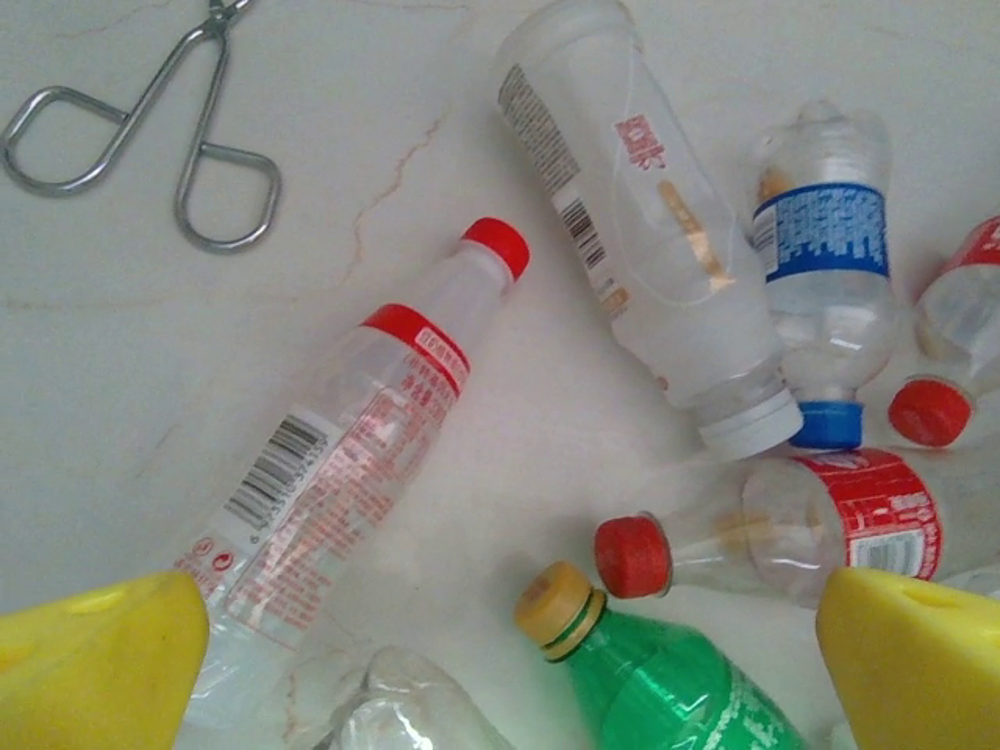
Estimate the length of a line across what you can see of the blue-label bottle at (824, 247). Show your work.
Physical span ≈ 15.7 cm
Edges: (817, 102), (834, 448)
Span in the image = √((834 − 817)² + (448 − 102)²) = 346 px
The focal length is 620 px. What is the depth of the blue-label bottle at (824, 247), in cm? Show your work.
Depth = focal length × physical span ÷ span in the image = 620 × 15.7 ÷ 346 = 28.1 cm
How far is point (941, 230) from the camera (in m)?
0.353
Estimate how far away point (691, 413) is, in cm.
25.9
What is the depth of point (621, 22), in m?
0.244
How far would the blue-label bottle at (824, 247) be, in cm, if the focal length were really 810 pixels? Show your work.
Depth = focal length × physical span ÷ span in the image = 810 × 15.7 ÷ 346 = 36.8 cm
